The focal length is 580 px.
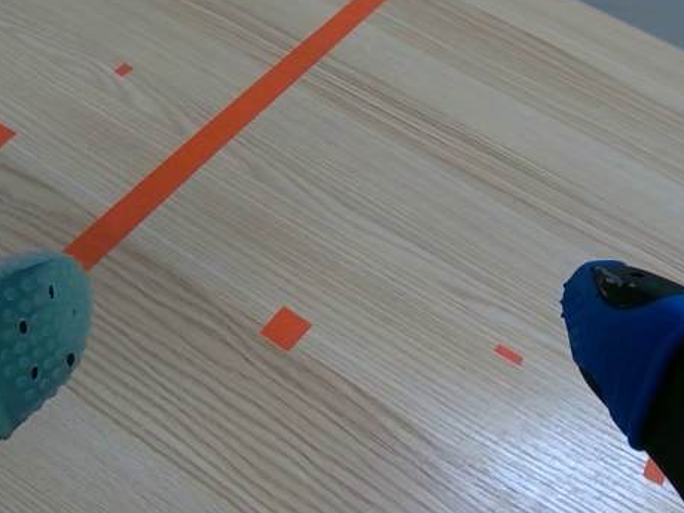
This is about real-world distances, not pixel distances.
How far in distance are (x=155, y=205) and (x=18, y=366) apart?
25.8cm

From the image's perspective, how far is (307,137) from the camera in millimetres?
380

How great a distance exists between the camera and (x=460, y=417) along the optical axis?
0.296m

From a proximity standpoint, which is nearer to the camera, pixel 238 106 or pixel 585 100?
pixel 238 106

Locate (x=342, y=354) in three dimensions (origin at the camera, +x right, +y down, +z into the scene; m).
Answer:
(0.001, 0.052, 0.308)

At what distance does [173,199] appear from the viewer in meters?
0.346

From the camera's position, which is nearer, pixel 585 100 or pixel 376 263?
pixel 376 263

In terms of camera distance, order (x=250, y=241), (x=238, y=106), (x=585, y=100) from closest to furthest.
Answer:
(x=250, y=241) → (x=238, y=106) → (x=585, y=100)

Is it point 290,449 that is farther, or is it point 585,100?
point 585,100

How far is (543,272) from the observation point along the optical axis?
345 mm

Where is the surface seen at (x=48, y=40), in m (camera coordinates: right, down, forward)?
(-0.197, -0.145, 0.402)

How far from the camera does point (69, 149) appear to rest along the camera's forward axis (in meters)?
0.357

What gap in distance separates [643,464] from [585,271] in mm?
245

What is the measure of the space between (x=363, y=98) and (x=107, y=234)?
18.8 cm

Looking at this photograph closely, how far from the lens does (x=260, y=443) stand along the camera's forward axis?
28.1 centimetres

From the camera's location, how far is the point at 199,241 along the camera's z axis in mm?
333

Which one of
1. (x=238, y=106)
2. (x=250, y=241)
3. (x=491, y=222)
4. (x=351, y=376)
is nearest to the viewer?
(x=351, y=376)

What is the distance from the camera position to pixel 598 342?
3.87 inches

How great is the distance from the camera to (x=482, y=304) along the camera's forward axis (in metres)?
0.331

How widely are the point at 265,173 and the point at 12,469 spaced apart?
0.202 meters

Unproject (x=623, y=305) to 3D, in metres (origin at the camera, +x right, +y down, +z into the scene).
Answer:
(0.046, 0.008, 0.091)

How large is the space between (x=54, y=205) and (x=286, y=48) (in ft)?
0.626
